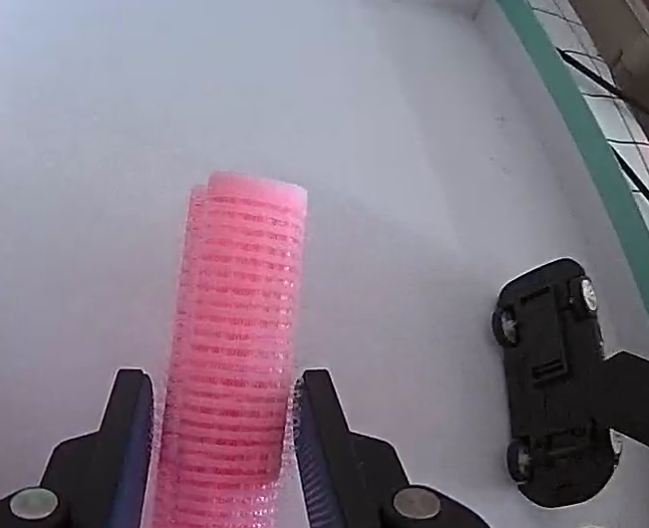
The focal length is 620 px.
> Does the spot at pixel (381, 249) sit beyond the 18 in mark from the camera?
no
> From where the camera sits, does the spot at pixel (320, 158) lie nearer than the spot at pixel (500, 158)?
yes
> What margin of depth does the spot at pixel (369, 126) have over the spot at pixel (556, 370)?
1.7 in
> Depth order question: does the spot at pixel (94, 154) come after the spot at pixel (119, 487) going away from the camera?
yes
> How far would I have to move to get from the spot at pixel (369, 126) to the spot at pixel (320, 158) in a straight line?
1.1 in
